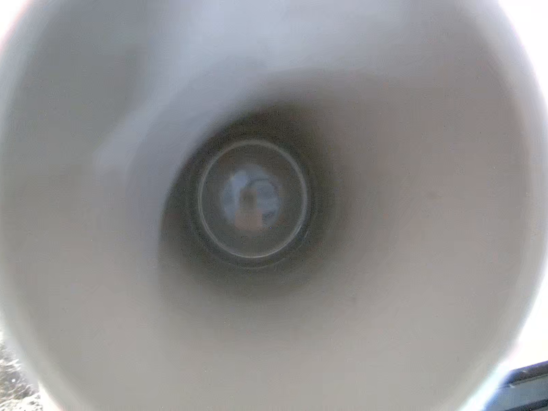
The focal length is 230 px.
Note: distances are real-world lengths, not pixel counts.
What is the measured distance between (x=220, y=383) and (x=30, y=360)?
0.034 m

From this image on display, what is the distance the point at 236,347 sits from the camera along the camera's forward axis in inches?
2.36

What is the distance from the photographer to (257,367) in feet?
0.183

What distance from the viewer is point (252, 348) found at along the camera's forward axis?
0.200 ft

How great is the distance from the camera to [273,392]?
50 millimetres

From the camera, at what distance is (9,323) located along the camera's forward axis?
3.5 centimetres

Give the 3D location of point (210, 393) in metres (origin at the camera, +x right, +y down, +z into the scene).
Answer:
(-0.013, 0.036, 0.046)

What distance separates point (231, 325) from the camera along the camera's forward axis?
6.8 centimetres

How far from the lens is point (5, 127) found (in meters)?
0.036

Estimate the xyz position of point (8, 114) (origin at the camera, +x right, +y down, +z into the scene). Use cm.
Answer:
(-4.7, -1.5, 3.6)

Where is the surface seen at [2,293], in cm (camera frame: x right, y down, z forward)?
(-4.6, 1.4, 3.5)

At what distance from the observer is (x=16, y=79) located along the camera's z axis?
0.036 metres

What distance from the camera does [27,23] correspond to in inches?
1.40
